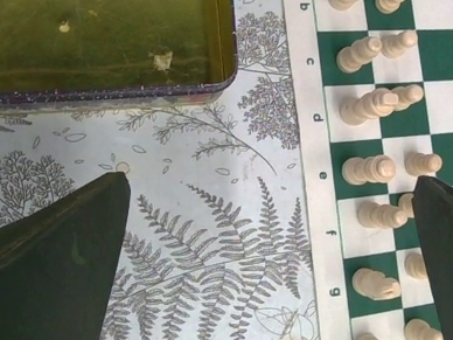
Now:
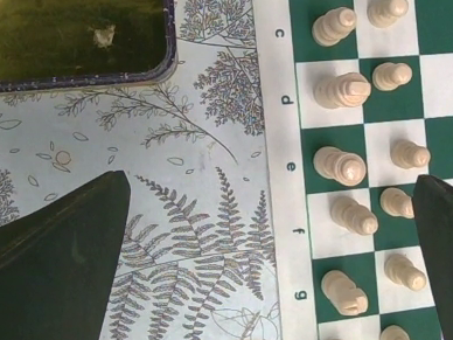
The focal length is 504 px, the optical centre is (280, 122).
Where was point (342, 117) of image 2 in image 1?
[364, 133]
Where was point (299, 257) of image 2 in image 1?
[332, 257]
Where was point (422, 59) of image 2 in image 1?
[425, 84]
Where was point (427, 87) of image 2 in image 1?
[431, 108]
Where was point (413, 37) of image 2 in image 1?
[418, 67]
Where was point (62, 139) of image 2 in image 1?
[122, 151]
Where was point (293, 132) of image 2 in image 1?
[324, 145]
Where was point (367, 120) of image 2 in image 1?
[384, 136]
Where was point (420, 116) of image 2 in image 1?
[427, 132]
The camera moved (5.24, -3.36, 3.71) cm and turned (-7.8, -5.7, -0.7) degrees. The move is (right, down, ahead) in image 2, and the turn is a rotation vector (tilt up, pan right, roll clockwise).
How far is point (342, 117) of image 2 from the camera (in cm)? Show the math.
Match in image 1: (364, 133)
Lens distortion: small
With the camera's turn undone = (364, 133) rotated by (7.8, 5.7, 0.7) degrees = (418, 65)
Parallax in x = 418 - 342 = 76 px
Pixels from centre = 418 - 280 = 138 px
Depth = (focal length * move right - pixels from centre * move ahead) / parallax = (504 * 5.24 - 138 * 3.71) / 76 = (2640.96 - 511.98) / 76 = 2128.98 / 76 = 28.0 cm
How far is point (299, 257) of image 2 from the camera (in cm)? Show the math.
Match in image 1: (332, 257)
Lens distortion: small
With the camera's turn undone = (332, 257) rotated by (7.8, 5.7, 0.7) degrees = (380, 188)
Parallax in x = 380 - 299 = 81 px
Pixels from centre = 380 - 280 = 100 px
Depth = (focal length * move right - pixels from centre * move ahead) / parallax = (504 * 5.24 - 100 * 3.71) / 81 = (2640.96 - 371) / 81 = 2269.96 / 81 = 28.0 cm
